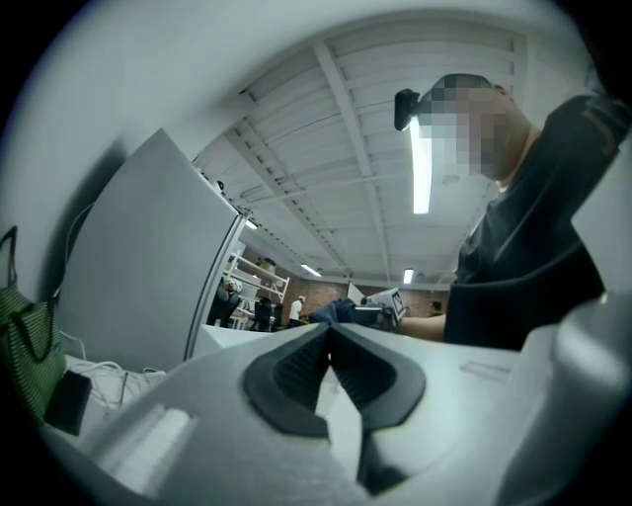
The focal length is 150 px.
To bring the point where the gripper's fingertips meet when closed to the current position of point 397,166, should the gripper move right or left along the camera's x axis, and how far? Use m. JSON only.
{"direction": "right", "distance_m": 0.930}

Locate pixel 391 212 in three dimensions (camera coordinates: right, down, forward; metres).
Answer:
(1.174, -0.611, 2.233)

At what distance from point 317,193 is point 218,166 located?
178.6 centimetres

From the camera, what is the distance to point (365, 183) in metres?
1.736

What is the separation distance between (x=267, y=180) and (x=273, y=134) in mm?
703

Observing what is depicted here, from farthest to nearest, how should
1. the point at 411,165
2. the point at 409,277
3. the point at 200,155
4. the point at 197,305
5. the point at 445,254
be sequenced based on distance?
the point at 409,277 → the point at 445,254 → the point at 200,155 → the point at 411,165 → the point at 197,305

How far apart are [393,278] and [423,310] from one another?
142.2cm

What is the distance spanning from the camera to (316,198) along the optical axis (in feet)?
7.808

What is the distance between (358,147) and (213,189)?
55.56 inches

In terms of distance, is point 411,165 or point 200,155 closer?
point 411,165

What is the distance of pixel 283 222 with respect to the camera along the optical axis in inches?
129.88

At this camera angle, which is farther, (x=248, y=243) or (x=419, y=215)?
(x=248, y=243)

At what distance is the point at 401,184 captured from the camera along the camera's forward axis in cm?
171.8

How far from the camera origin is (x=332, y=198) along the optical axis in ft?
7.547

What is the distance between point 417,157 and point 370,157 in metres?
0.636

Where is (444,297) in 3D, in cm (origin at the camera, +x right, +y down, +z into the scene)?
(392.5, 148.0, 371.2)

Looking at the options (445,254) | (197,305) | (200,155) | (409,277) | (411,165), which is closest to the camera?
(197,305)

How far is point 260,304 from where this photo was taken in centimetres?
258.0

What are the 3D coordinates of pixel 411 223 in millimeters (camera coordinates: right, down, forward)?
(1592, -463, 2310)

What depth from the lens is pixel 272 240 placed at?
4.102 metres

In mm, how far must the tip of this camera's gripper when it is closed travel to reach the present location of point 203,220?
601

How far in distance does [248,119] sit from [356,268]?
4616 millimetres

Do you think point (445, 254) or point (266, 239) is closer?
point (445, 254)

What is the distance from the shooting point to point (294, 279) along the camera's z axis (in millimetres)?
5480

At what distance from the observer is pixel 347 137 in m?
1.386

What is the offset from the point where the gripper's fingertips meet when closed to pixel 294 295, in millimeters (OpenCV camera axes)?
(-888, 1565, 5142)

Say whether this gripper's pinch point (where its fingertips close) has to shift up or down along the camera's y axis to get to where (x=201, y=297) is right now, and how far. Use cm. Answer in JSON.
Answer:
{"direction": "down", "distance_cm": 13.5}
